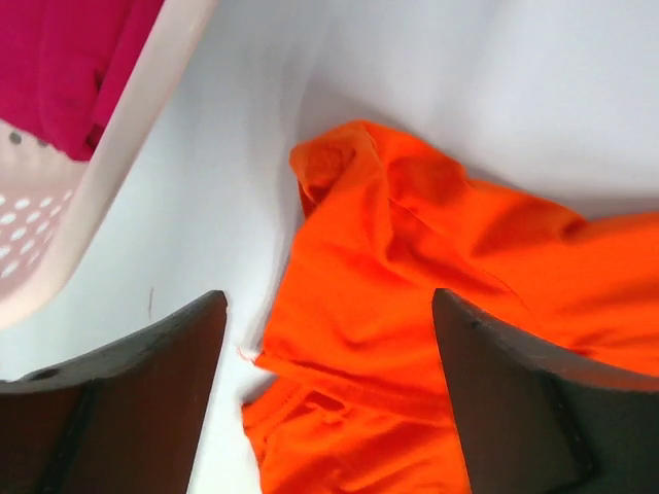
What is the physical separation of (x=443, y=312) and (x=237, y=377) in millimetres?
186

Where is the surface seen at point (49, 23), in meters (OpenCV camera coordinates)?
(-0.104, -0.082, 0.148)

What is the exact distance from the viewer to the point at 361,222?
194mm

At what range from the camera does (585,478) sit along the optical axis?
65 mm

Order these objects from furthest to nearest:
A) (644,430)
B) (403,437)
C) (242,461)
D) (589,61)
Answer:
(242,461) → (403,437) → (589,61) → (644,430)

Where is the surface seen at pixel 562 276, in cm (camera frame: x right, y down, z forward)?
(11.9, 1.6, 20.8)

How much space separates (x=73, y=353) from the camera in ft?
0.871

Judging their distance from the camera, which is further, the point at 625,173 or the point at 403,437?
the point at 403,437

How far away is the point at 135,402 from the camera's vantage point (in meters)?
0.081

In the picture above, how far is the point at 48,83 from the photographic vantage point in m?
0.157

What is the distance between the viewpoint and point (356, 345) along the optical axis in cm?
23.8

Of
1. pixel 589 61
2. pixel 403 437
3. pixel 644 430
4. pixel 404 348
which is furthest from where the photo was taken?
pixel 403 437

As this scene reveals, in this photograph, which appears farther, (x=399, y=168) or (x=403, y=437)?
(x=403, y=437)

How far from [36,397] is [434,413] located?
0.245 metres

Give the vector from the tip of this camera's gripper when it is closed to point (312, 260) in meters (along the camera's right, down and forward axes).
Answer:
(-0.009, -0.010, 0.064)

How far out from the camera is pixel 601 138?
0.620ft

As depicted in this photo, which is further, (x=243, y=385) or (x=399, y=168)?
(x=243, y=385)

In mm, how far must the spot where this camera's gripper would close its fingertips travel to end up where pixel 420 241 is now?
72

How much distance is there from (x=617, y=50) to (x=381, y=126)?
104 mm

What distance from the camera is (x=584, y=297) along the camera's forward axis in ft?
0.704

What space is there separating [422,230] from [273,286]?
9.3 centimetres

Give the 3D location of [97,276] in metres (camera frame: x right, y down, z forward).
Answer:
(-0.138, 0.018, 0.234)

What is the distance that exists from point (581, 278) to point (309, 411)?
18.3cm

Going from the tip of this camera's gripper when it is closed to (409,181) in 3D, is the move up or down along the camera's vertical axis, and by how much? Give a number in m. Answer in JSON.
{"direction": "up", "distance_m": 0.047}

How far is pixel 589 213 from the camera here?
210 millimetres

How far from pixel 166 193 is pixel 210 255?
0.135 feet

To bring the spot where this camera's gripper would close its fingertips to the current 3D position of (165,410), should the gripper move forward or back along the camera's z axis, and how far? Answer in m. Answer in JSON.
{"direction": "back", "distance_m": 0.054}
